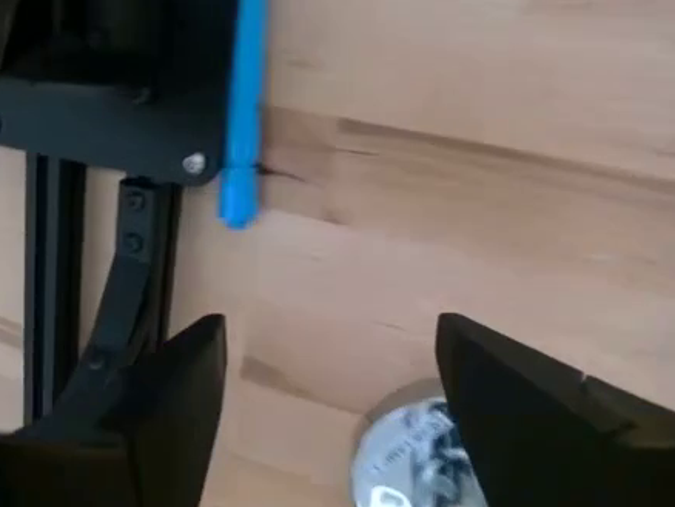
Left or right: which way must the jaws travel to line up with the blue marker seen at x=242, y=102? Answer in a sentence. With the gripper as reference, the blue marker seen at x=242, y=102 sits to the left.
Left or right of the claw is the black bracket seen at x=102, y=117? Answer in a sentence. With respect to the fingers, the black bracket seen at x=102, y=117 is located on the left.
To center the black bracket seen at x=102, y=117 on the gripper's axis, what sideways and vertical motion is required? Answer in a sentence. The alignment correction needed for the black bracket seen at x=102, y=117 in the end effector's frame is 9.3 centimeters left and 3.7 centimeters up.
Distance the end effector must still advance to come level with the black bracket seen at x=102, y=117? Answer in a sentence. The remaining forward travel before the fingers are even with the black bracket seen at x=102, y=117 is 12.7 centimeters.
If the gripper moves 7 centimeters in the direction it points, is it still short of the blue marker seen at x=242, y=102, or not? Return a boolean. True
